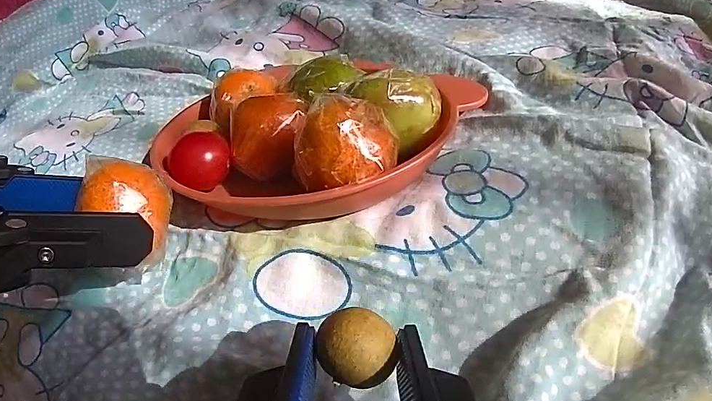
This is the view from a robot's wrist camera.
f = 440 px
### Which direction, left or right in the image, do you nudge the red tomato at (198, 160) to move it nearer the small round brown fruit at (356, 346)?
right

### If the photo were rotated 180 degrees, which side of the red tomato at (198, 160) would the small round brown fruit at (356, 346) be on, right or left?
left

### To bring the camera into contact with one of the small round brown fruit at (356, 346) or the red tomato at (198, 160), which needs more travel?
the red tomato

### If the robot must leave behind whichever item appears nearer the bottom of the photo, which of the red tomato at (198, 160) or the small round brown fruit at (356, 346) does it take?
the red tomato

